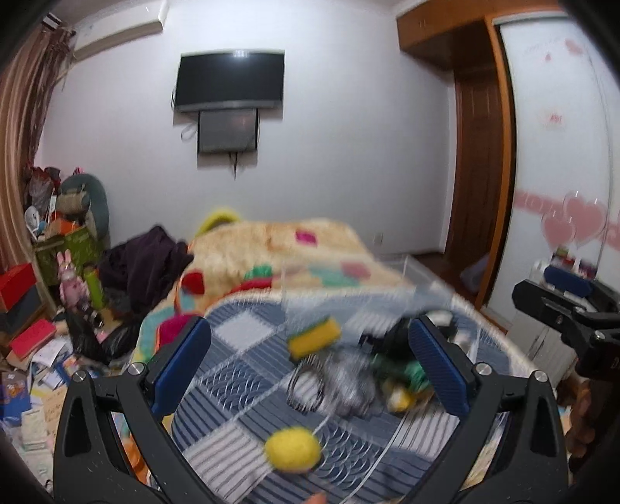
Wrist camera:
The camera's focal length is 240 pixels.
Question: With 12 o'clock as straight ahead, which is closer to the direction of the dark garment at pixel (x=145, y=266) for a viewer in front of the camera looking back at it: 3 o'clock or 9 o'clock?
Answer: 3 o'clock

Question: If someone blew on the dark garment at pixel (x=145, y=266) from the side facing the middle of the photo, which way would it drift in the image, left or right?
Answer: left

